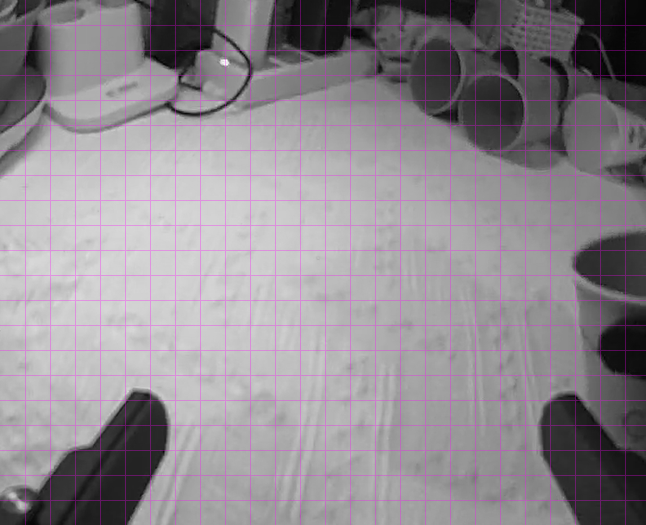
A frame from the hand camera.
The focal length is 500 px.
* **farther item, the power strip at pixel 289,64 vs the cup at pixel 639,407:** power strip
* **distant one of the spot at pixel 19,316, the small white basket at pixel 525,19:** small white basket at pixel 525,19
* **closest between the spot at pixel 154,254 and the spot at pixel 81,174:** spot at pixel 154,254
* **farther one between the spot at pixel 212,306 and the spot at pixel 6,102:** spot at pixel 6,102
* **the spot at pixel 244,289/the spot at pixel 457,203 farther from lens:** spot at pixel 457,203
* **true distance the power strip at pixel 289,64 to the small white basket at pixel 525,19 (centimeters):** 26.4
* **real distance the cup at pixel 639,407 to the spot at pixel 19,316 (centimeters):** 25.4
